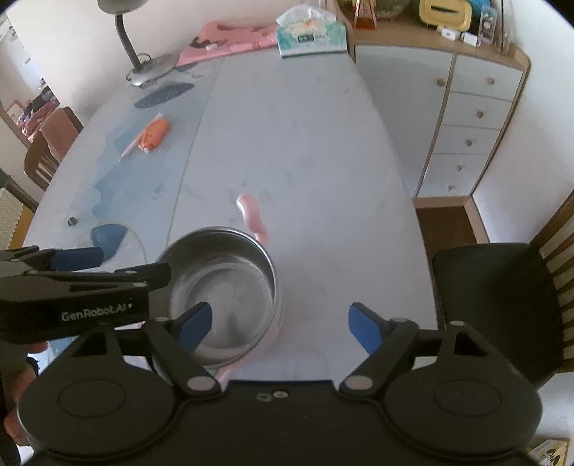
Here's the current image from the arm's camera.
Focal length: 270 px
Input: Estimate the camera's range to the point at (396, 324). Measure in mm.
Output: 88 millimeters
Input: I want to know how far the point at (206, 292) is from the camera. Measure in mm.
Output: 257 millimeters
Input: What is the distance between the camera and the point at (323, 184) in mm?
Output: 332 millimeters
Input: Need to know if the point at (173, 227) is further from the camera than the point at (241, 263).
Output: yep
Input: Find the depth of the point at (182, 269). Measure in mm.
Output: 249 millimeters
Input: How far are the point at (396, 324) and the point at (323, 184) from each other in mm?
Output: 266 millimeters
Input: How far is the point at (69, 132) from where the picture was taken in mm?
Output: 863 millimeters
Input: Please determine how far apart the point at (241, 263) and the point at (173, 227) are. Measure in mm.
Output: 148 millimeters
